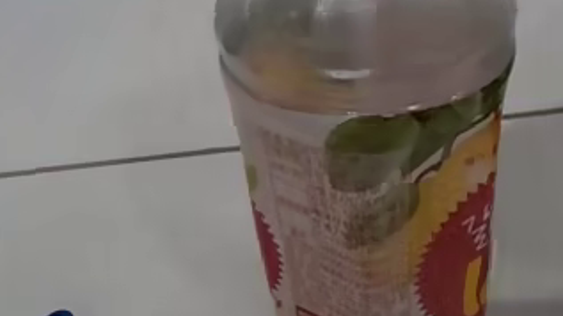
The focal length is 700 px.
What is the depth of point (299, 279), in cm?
18.3
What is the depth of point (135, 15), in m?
0.49
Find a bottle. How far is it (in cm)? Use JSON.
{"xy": [372, 93], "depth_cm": 13.7}
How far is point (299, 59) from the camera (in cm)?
13.7
